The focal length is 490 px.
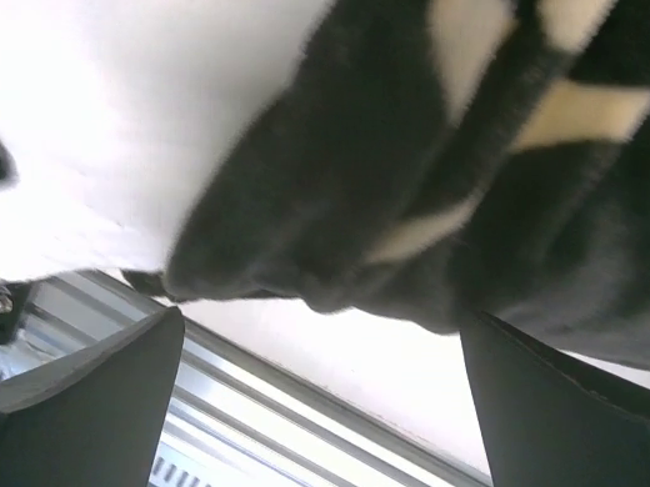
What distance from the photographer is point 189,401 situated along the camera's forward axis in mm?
361

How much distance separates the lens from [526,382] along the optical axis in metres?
0.10

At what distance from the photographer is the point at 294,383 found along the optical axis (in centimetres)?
35.2

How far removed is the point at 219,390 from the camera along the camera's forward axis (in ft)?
1.17

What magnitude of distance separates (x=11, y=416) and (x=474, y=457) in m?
0.34

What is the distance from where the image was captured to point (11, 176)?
168 millimetres

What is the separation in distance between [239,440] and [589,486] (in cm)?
32.3

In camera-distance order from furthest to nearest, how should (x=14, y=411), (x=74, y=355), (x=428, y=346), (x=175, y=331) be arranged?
(x=428, y=346) → (x=175, y=331) → (x=74, y=355) → (x=14, y=411)

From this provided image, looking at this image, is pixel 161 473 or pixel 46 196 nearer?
pixel 46 196

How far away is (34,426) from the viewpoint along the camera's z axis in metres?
0.07

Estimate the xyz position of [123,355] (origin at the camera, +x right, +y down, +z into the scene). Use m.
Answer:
(-0.045, 0.025, 0.107)

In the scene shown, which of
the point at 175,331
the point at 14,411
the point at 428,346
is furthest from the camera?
the point at 428,346

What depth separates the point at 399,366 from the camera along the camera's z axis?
34.0 cm

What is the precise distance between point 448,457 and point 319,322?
13.7 centimetres

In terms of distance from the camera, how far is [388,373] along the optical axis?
342 millimetres

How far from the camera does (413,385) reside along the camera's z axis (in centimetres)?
34.1

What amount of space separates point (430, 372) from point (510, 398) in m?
0.23

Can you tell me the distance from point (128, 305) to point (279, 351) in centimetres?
11.6

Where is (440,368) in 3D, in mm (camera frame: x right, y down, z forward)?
(80, 87, 336)

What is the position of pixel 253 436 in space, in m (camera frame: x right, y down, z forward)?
(-0.054, 0.145, 0.361)

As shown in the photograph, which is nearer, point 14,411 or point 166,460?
point 14,411

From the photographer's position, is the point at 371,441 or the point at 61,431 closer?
the point at 61,431

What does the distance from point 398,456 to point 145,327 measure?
0.925 feet
